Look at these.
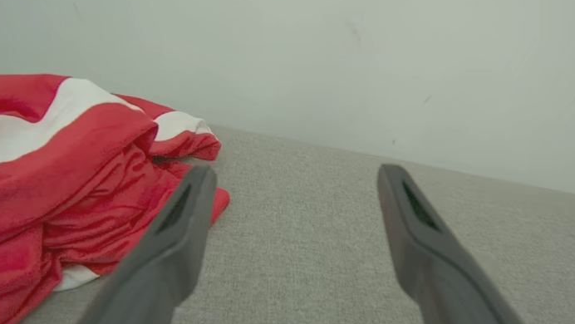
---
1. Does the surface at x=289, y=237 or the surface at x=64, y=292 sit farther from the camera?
The surface at x=289, y=237.
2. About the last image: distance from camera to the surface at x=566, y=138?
Approximately 74.7 cm.
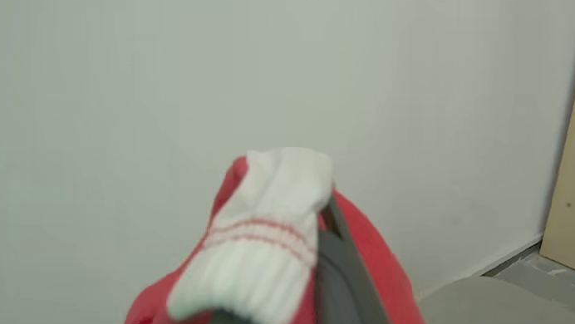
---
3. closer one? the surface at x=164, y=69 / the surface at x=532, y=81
The surface at x=164, y=69.
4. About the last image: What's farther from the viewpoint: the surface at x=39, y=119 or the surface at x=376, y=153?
The surface at x=376, y=153.
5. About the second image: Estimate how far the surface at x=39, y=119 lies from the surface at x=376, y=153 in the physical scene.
Approximately 53.0 cm.
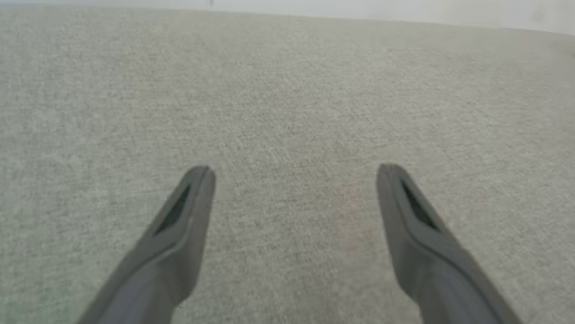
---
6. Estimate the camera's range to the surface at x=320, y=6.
Approximately 63.5 cm.
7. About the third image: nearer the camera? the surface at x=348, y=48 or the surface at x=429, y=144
The surface at x=429, y=144.
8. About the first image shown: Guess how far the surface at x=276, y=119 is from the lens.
Approximately 69.9 cm.
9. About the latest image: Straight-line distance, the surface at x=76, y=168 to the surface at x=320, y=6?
Approximately 57.0 cm.
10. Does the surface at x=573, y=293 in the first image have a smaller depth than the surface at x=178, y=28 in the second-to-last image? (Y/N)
Y.
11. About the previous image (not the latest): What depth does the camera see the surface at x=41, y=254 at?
Approximately 51.1 cm.
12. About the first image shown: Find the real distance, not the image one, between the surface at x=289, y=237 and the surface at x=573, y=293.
Approximately 21.6 cm.
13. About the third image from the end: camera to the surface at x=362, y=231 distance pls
Approximately 31.3 cm.
